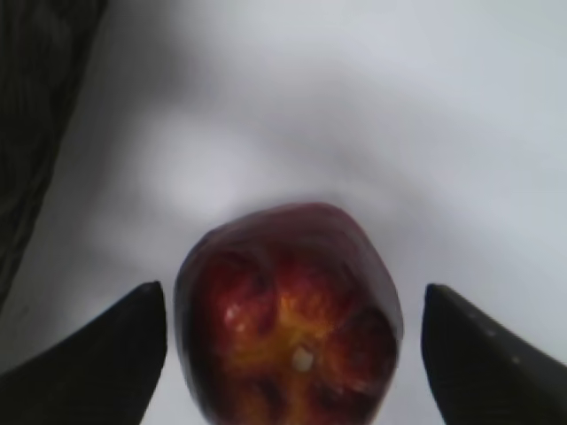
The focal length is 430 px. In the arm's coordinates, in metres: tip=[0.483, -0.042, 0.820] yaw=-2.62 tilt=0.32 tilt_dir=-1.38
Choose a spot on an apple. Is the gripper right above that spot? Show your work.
Apple: pixel (287, 311)
Where the gripper would land: (294, 317)
Offset right in the picture ~ -0.004 m
Offset up in the picture ~ 0.008 m
Picture right, in the arm's axes = (cos(yaw), sin(yaw)) = (cos(-2.62), sin(-2.62)) = (-0.867, -0.498)
Picture up, in the arm's axes = (-sin(yaw), cos(yaw)) = (0.498, -0.867)
Move = offset right * picture right + offset up * picture up = -0.004 * (-0.867, -0.498) + 0.008 * (0.498, -0.867) = (0.007, -0.005) m
New position = tip + move = (0.483, -0.042) + (0.007, -0.005) = (0.490, -0.047) m
Length of the move = sqrt(0.007**2 + (-0.005)**2) = 0.009 m
Lined up (within 0.02 m)? 0.009 < 0.02, so yes
